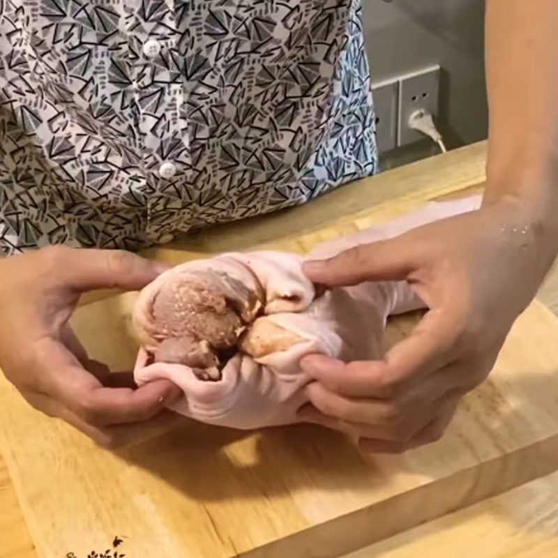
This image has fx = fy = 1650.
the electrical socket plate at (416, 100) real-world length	0.10 metres
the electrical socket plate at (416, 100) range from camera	1.83 metres
